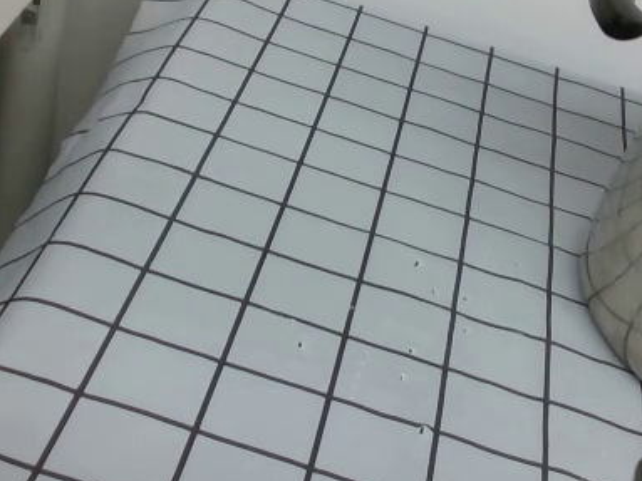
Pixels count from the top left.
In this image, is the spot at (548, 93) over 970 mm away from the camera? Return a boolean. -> false
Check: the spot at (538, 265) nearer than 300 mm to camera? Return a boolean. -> false
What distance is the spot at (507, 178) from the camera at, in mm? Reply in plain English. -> The spot at (507, 178) appears at a camera distance of 622 mm.
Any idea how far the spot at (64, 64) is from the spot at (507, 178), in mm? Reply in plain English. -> A string stretched from the spot at (64, 64) to the spot at (507, 178) would measure 346 mm.
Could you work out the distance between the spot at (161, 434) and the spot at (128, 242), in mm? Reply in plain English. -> The spot at (161, 434) and the spot at (128, 242) are 121 mm apart.
